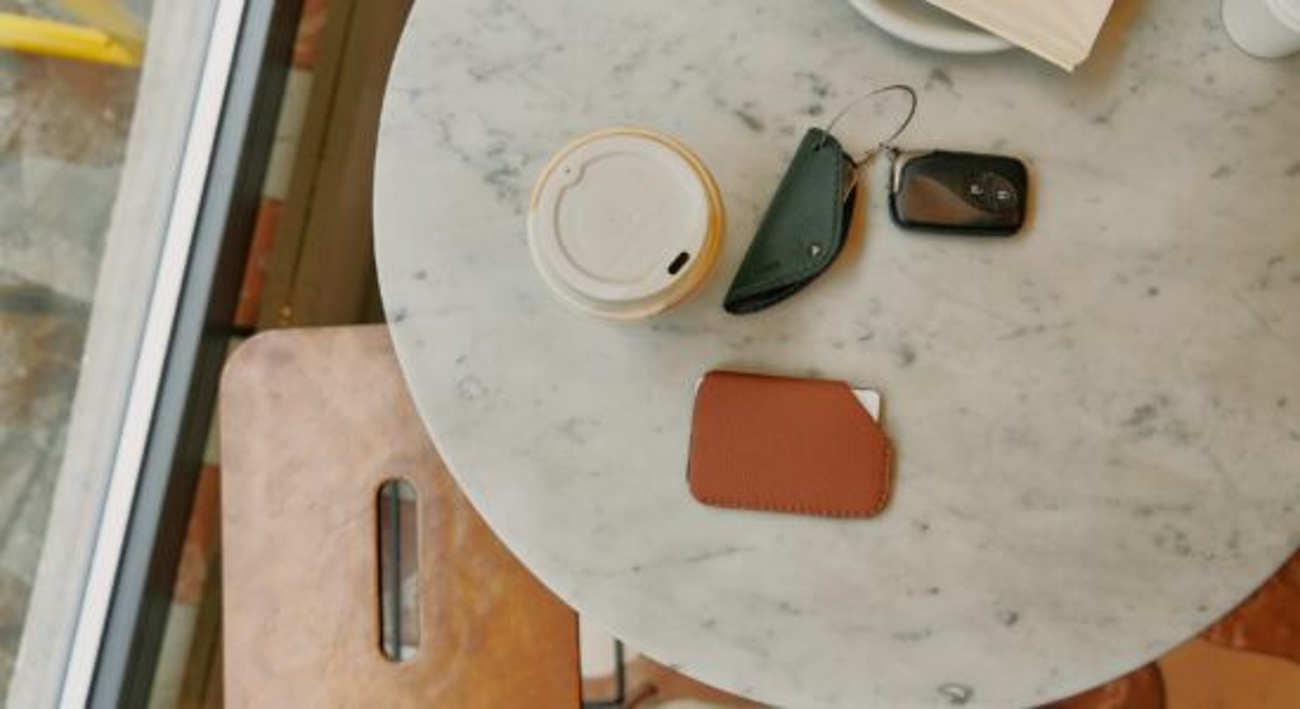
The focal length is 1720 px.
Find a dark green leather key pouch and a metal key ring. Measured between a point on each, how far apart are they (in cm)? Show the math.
Dark green leather key pouch: at (800, 225), depth ~ 84.0 cm
Metal key ring: at (892, 135), depth ~ 85.7 cm
Difference in the image plane ~ 6.6 cm
Depth difference = 85.7 - 84.0 = 1.7 cm
Distance = sqrt(difference in the image plane**2 + depth difference**2) = sqrt(6.6**2 + 1.7**2) = 6.8 cm
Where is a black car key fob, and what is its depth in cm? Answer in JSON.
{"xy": [958, 192], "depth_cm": 84.4}
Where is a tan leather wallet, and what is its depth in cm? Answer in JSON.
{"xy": [788, 447], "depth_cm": 83.7}
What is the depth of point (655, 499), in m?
0.844
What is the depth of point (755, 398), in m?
0.839
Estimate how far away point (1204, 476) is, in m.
0.842
